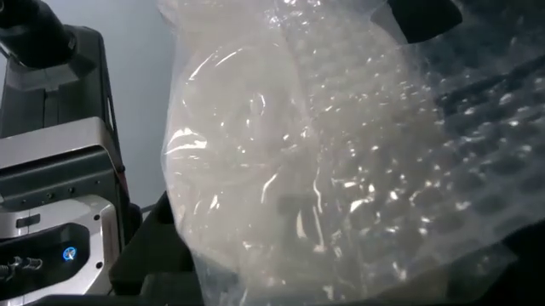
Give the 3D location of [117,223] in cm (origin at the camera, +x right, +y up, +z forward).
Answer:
(-19.7, -9.1, 35.0)

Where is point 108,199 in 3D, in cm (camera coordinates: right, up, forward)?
(-21.6, -6.3, 36.5)

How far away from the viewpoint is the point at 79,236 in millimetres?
334

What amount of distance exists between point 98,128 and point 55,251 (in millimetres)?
161

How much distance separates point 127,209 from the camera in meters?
0.38

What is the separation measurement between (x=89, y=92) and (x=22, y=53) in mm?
96

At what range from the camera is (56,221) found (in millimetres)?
334

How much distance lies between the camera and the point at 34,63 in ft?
1.31

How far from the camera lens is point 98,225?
0.34m

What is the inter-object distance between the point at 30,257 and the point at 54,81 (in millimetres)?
251

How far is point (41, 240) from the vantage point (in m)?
0.33

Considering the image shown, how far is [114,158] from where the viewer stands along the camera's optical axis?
0.39 meters

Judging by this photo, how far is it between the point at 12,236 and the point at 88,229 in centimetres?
8.4

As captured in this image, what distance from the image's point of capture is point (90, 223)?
0.34m

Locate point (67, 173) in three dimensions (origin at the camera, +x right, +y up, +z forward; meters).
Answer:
(-0.274, -0.029, 0.369)

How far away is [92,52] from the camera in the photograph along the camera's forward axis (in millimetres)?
446

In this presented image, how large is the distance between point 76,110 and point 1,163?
0.355ft

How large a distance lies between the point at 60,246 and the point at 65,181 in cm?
8.6
